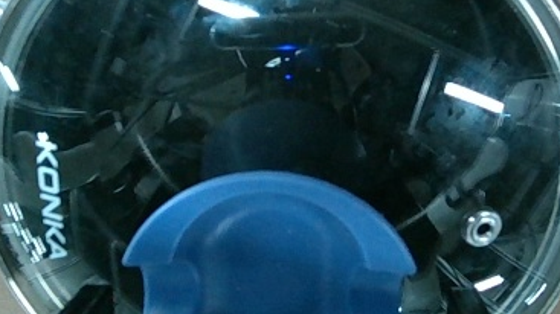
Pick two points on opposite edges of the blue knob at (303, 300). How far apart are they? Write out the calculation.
Actual span ≈ 5.6 cm
Edges: (144, 300), (400, 300)
Span in pixels = 400 - 144 = 256 px
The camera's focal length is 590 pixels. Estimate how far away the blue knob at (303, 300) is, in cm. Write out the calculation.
Distance = focal length · actual span / span in pixels = 590 · 5.6 / 256 = 12.9 cm
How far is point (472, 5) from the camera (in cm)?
14.6
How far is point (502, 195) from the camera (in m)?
0.16
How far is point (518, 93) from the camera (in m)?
0.15
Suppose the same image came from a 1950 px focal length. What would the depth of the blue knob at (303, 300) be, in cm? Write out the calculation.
Distance = focal length · actual span / span in pixels = 1950 · 5.6 / 256 = 42.7 cm
